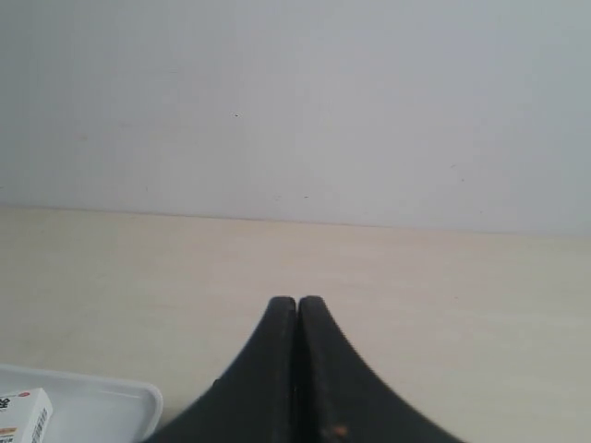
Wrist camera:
<question>Find the depth of the spot at [98, 144]. In cm, please. Reply in plain English.</question>
<answer>71.0 cm from the camera.</answer>
<question>is the spot at [54, 110] more distant from the lens than the spot at [327, 90]</question>
<answer>yes</answer>
<question>Please report the distance between the lens and the spot at [322, 97]. In cm, please. Reply in plain English.</question>
<answer>Close to 59.8 cm.</answer>
